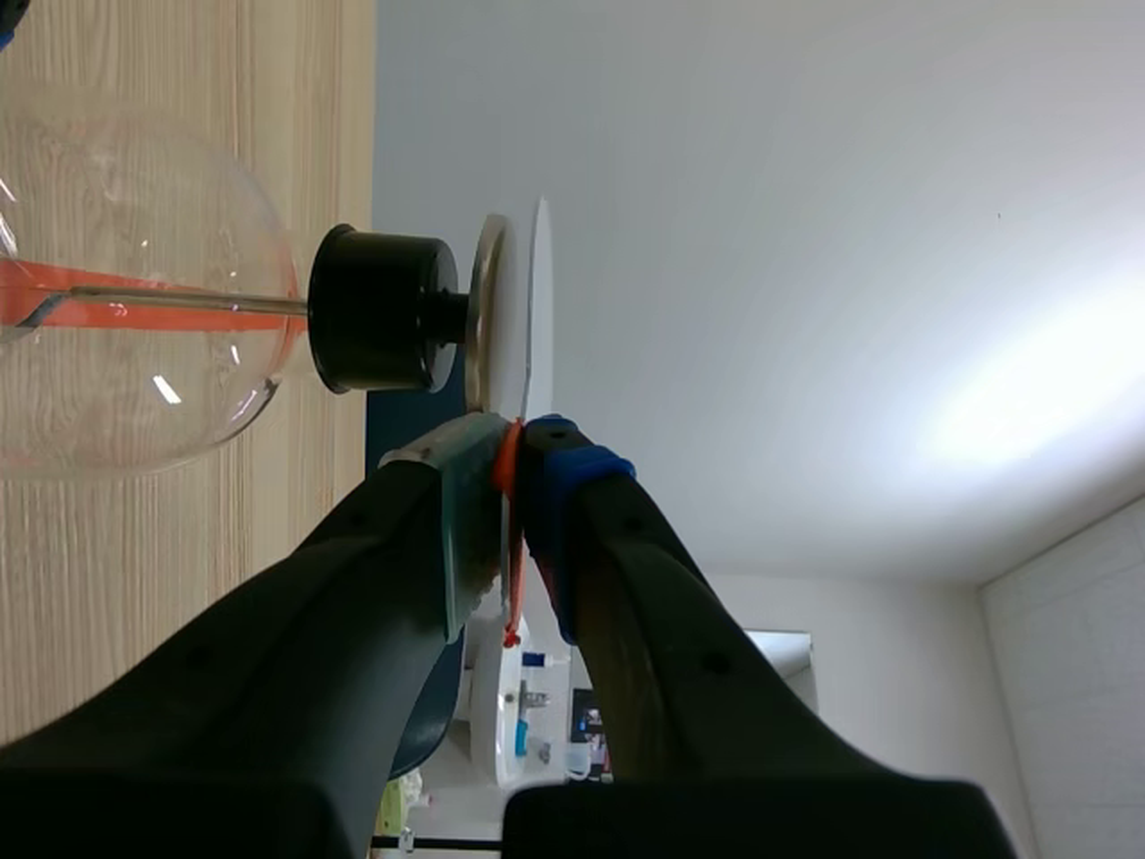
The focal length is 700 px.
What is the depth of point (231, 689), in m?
0.060
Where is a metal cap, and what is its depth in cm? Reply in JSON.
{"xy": [487, 319], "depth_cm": 15.1}
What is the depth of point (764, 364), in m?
1.634
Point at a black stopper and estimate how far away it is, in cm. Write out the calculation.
Pixel: (378, 308)
Edge pixels: (308, 308), (467, 308)
Span in pixels = 467 − 308 = 159 px
Actual span ≈ 3.4 cm
Depth = focal length × actual span ÷ span in pixels = 700 × 3.4 ÷ 159 = 15.0 cm
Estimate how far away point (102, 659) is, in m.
0.259
